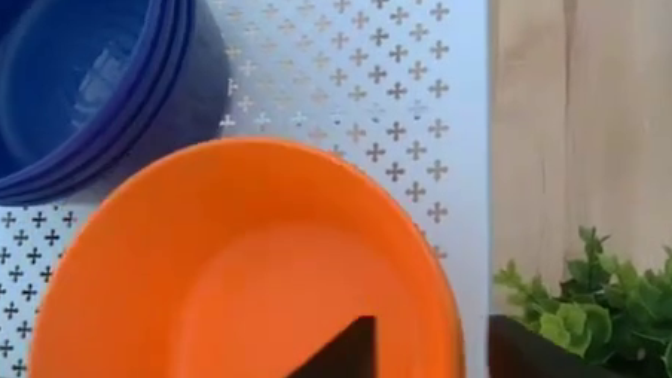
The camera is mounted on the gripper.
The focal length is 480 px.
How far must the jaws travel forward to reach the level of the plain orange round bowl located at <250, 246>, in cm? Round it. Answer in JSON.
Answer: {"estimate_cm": 6}
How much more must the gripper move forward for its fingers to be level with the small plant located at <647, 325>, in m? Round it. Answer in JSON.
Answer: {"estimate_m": 0.06}
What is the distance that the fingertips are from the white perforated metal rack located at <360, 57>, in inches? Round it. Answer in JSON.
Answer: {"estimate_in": 5}
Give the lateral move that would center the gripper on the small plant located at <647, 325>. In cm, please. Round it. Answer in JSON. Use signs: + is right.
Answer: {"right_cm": 8}
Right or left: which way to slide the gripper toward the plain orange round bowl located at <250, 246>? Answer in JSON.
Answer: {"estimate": "left"}
